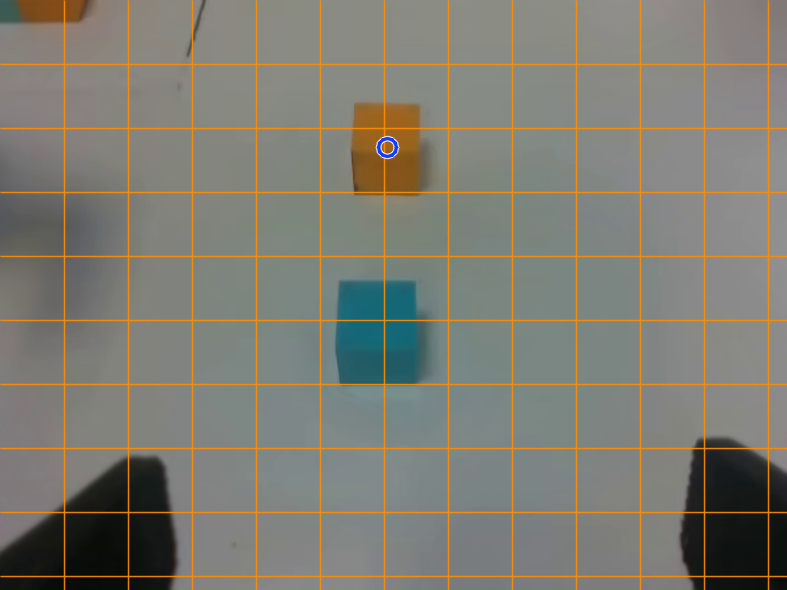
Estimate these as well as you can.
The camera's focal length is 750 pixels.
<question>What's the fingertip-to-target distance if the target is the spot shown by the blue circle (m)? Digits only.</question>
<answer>0.354</answer>
